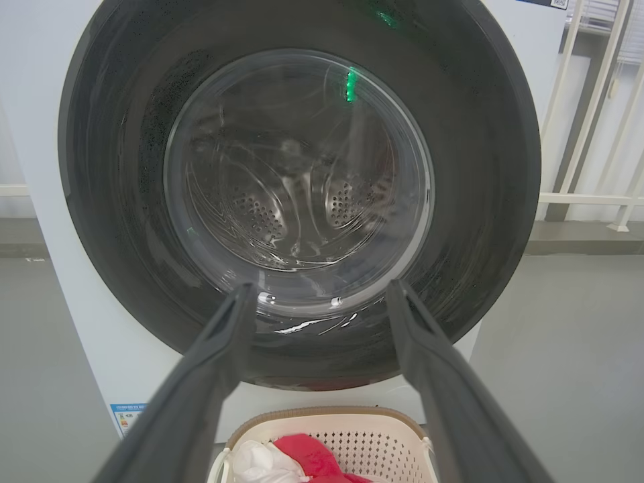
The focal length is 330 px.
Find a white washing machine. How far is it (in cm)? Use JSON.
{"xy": [282, 145], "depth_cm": 40.5}
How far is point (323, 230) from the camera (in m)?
0.466
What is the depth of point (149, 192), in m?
0.375
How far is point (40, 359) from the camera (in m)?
0.763
